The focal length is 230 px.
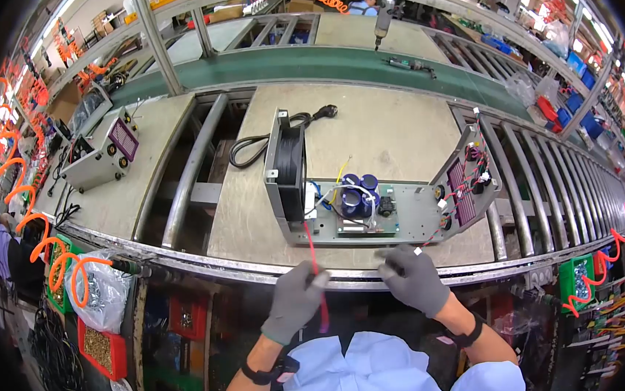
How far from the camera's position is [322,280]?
359mm

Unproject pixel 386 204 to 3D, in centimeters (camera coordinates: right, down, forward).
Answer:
(15.0, 1.9, 44.1)

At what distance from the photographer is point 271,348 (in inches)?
11.59

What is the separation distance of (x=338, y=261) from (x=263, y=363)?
0.25 metres

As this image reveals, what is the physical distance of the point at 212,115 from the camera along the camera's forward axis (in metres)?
0.70

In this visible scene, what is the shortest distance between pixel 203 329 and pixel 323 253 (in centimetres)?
62.3

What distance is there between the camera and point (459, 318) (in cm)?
26.2

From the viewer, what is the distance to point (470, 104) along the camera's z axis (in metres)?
0.72

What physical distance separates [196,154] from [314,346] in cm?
62.6

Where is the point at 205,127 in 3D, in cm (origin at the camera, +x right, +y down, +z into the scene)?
(-35.4, -22.4, 66.7)

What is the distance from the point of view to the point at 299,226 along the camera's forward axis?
0.47m

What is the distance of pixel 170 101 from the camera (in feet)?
2.46

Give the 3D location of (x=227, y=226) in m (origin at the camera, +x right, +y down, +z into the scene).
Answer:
(-0.197, 0.070, 0.490)

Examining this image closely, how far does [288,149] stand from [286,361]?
0.37 meters

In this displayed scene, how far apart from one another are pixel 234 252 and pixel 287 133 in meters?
0.28

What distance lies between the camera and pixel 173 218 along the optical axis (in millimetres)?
524

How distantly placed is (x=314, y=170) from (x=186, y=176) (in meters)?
0.37

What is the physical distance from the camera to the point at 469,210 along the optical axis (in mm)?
355
